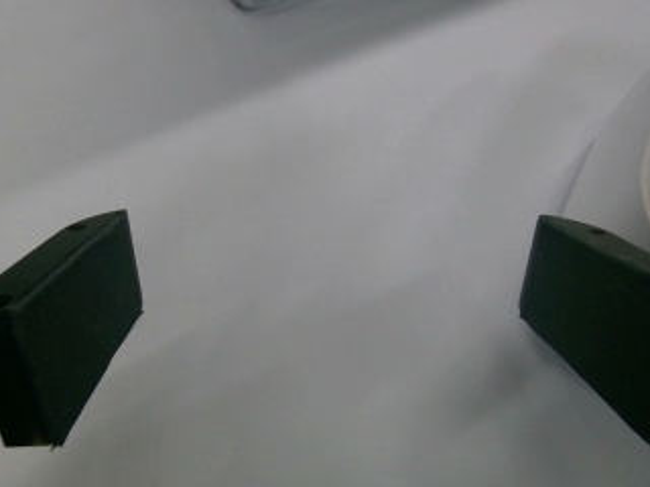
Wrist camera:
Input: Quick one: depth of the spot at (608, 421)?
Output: 0.119m
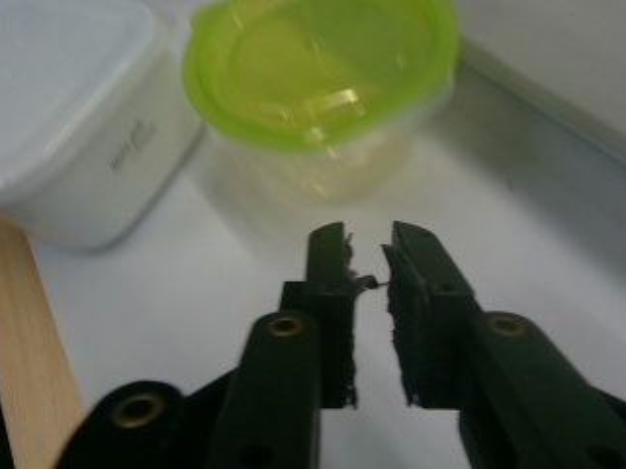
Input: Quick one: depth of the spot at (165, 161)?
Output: 0.217m
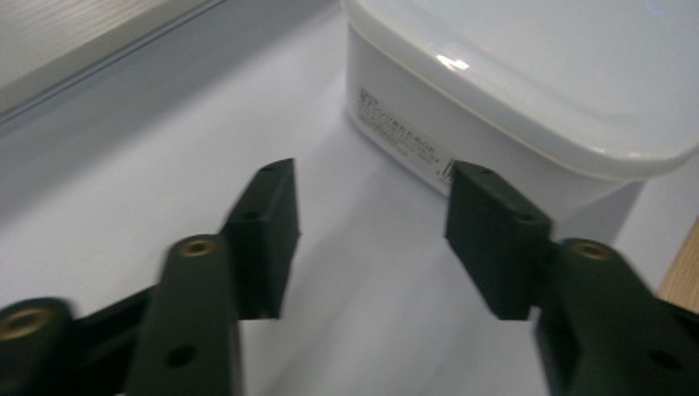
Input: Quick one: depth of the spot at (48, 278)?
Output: 0.126m
